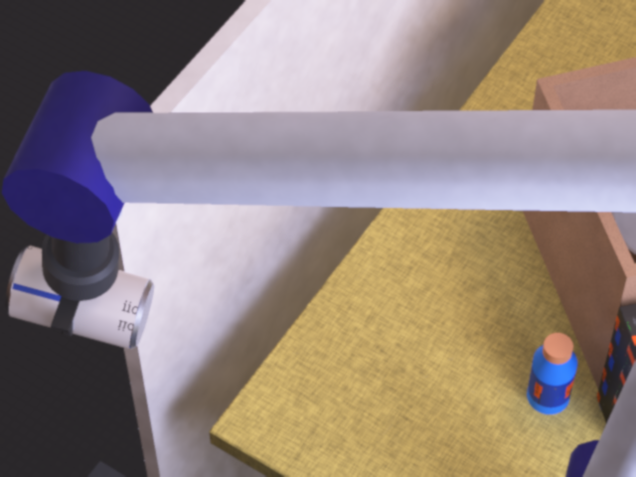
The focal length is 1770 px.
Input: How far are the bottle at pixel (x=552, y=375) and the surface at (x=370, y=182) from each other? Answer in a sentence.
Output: The bottle at pixel (x=552, y=375) and the surface at (x=370, y=182) sit about 62 centimeters from each other.
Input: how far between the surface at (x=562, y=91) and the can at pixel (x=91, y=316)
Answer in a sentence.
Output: The actual distance between the surface at (x=562, y=91) and the can at pixel (x=91, y=316) is close to 59 centimeters.
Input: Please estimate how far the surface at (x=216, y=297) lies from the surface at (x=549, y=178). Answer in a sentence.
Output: A string stretched from the surface at (x=216, y=297) to the surface at (x=549, y=178) would measure 77 centimeters.
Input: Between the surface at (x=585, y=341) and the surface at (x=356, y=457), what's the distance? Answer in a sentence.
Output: distance from the surface at (x=585, y=341) to the surface at (x=356, y=457) is roughly 28 centimeters
